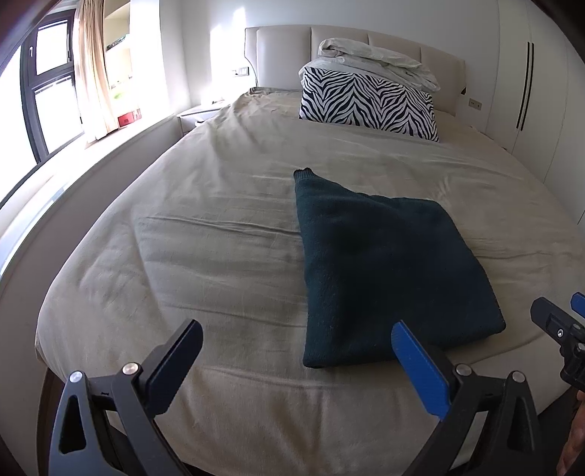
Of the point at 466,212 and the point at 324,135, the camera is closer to the point at 466,212.
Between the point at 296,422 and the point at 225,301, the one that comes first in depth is the point at 296,422.
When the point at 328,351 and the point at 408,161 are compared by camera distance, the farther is the point at 408,161.
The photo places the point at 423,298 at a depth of 208 mm.
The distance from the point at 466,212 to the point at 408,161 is 227 mm.
